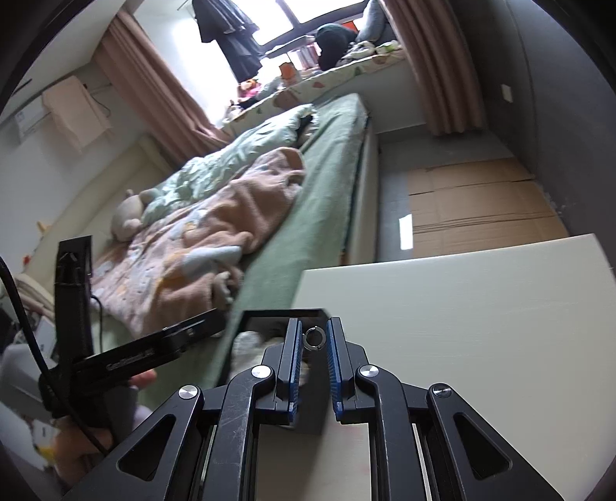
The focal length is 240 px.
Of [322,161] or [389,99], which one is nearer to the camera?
[322,161]

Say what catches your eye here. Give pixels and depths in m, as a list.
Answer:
- white table (463,328): 0.187 m

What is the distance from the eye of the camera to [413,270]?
0.861 feet

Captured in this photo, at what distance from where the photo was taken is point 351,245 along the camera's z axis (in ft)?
1.978

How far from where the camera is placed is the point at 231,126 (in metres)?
1.718

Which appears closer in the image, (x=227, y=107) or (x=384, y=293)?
(x=384, y=293)

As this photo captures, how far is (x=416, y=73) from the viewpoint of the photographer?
0.970 meters

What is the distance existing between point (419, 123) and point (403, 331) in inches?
63.85

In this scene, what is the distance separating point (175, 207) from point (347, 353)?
113.3cm

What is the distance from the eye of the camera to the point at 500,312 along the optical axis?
0.173 metres

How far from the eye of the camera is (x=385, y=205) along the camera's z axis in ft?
3.551

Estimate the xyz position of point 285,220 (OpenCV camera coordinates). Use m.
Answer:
(-0.046, -0.062, 0.483)

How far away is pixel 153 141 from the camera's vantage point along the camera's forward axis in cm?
183.2

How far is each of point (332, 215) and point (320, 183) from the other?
4.01 inches

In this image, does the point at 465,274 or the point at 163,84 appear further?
the point at 163,84

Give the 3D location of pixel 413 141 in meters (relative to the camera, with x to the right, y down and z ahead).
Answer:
(0.707, -0.755, 1.394)

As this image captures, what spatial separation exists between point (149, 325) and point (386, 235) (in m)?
0.874

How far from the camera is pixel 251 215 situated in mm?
467
